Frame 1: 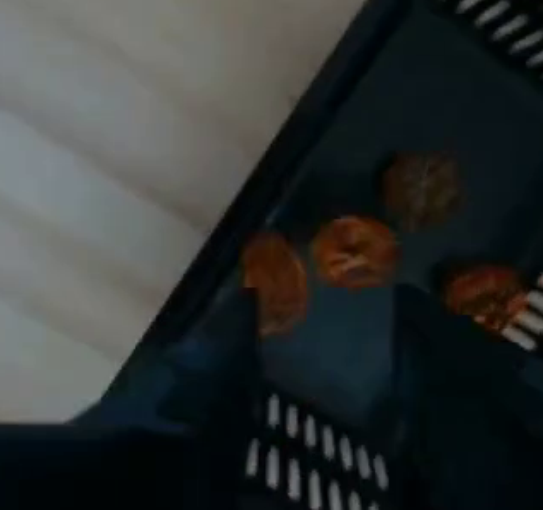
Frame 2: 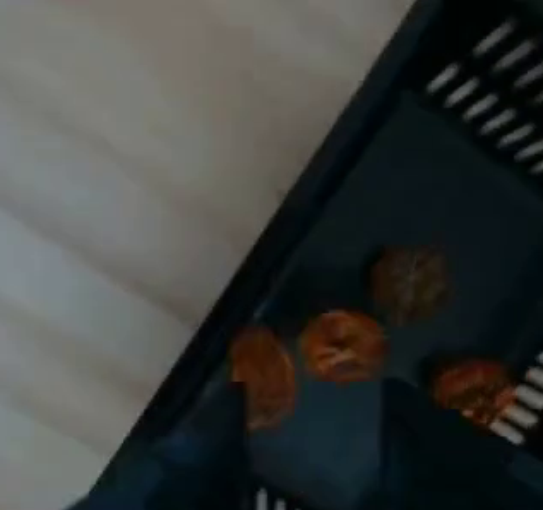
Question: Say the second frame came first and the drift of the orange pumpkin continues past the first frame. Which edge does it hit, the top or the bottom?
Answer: The top.

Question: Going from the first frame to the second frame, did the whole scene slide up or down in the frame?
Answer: Down.

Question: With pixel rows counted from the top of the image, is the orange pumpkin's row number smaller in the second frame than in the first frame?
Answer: No.

